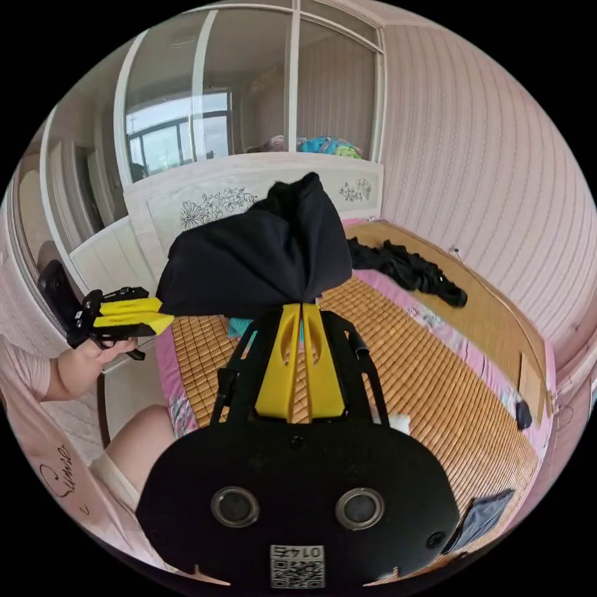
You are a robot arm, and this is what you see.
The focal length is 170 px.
What's the distance to the point at x=186, y=335 from the camera position (millimeters)? Leave out the unit. Answer: 533
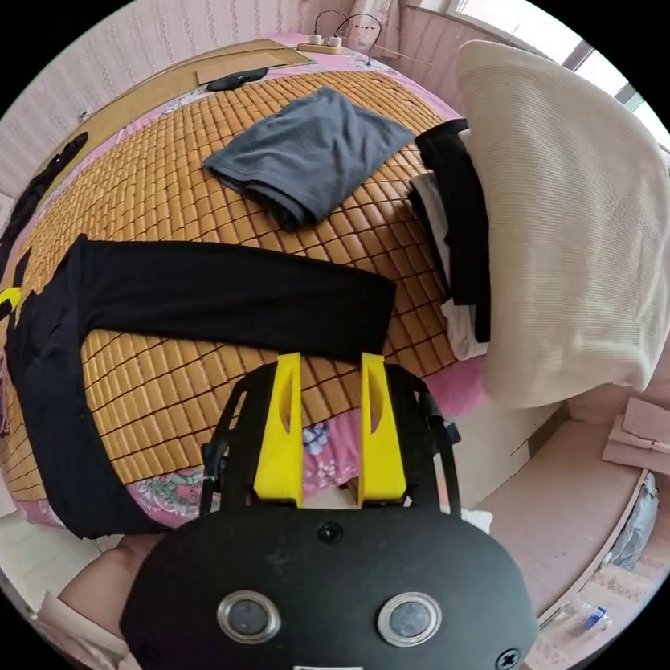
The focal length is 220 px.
What's the distance to the point at x=492, y=385 from the camera position (millimeters)? Leave out the unit. Answer: 160
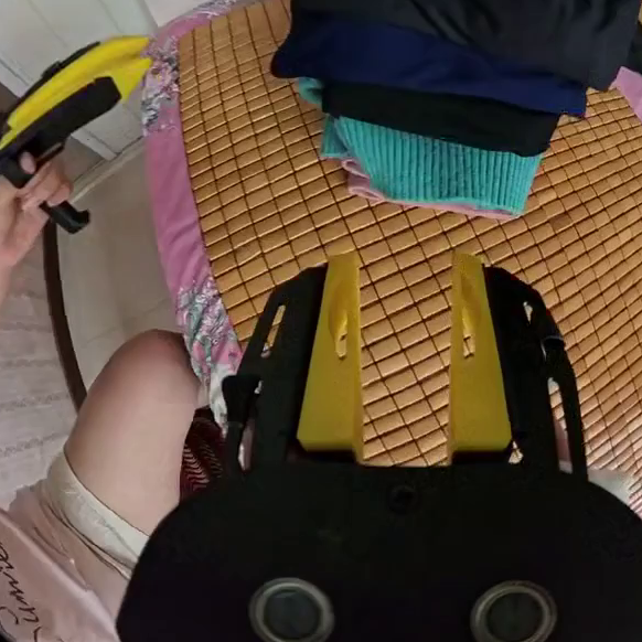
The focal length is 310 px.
What's the distance to the point at x=624, y=417 from the camera position (millimeters)? Leave out the unit. Answer: 330
